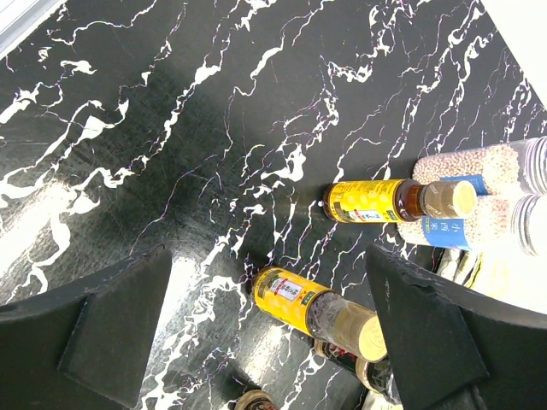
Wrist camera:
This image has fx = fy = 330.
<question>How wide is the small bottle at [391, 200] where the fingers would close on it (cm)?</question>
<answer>It measures about 3.5 centimeters.</answer>
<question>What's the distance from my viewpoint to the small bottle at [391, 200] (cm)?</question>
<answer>The camera is 27.8 centimeters from the small bottle at [391, 200].</answer>
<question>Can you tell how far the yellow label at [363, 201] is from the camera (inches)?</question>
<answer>12.1 inches or so.</answer>
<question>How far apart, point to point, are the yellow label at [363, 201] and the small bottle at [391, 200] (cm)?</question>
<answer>Somewhere around 3.3 centimeters.</answer>
